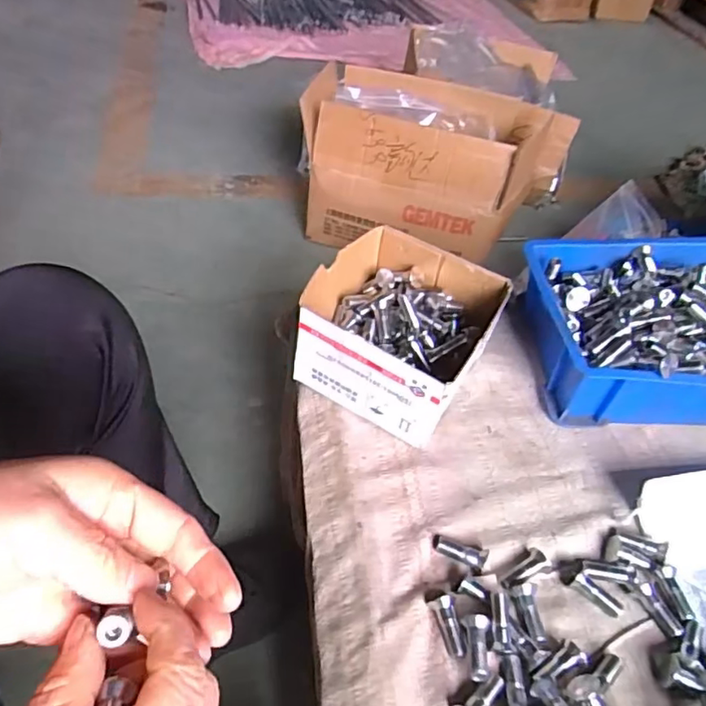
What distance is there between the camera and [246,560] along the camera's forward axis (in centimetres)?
67.9

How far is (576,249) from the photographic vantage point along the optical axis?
1.861ft

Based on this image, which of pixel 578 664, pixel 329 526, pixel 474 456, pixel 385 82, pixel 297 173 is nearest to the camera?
pixel 578 664

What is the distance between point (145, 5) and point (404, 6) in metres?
1.108

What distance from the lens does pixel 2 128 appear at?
1.329m

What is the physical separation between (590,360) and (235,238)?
2.726 feet

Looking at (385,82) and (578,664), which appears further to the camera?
(385,82)

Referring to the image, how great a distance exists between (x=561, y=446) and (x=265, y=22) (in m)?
2.029

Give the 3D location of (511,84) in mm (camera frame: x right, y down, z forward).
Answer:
(320, -543, 1189)

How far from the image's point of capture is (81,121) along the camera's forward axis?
56.39 inches

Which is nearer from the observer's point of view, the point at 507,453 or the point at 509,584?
the point at 509,584

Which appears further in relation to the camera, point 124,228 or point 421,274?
point 124,228

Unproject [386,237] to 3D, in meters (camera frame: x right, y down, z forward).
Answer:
(0.031, -0.108, 0.545)

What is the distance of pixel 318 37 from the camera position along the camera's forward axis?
205.1cm

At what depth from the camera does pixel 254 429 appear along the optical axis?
850mm

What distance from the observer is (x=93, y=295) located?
422 mm

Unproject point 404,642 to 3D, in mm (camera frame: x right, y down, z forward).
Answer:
(32, 180, 365)

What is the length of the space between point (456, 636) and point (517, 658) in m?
0.039

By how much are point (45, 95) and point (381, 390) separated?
149.6 centimetres

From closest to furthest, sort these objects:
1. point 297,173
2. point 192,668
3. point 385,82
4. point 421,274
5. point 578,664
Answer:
point 192,668 < point 578,664 < point 421,274 < point 385,82 < point 297,173

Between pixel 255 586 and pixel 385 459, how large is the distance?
27.7cm

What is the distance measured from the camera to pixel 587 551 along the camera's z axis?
432 mm

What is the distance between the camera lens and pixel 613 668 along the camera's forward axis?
14.49 inches
